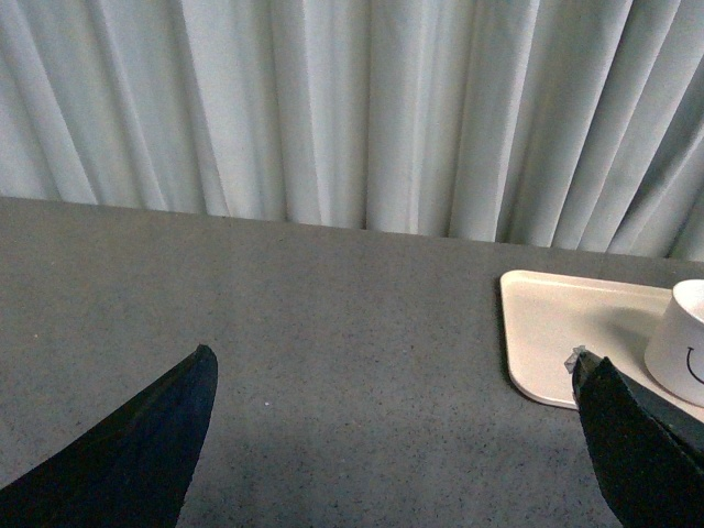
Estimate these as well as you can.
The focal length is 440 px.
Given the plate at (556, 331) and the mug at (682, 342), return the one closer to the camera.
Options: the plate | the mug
the mug
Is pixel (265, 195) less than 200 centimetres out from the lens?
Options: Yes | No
Yes
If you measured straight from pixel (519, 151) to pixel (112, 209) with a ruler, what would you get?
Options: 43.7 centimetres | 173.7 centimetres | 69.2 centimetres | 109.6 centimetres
69.2 centimetres
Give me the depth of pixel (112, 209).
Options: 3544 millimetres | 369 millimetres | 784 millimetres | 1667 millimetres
784 millimetres
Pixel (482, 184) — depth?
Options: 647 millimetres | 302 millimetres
647 millimetres
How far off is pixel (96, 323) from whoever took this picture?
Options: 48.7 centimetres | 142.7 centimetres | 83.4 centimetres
48.7 centimetres
